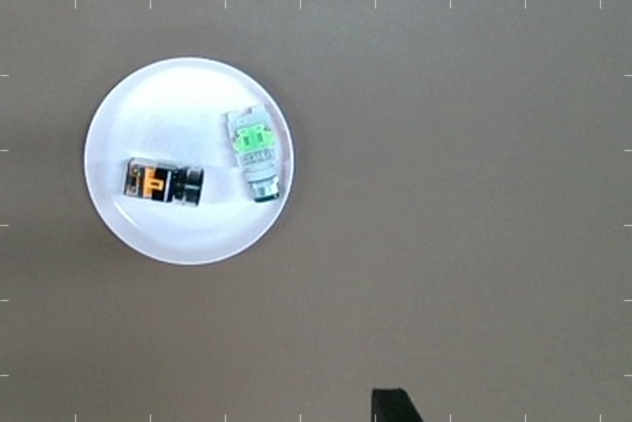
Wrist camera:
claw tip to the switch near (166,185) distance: 41 cm
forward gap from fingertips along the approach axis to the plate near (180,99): 44 cm
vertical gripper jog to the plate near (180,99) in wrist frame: 6 cm up
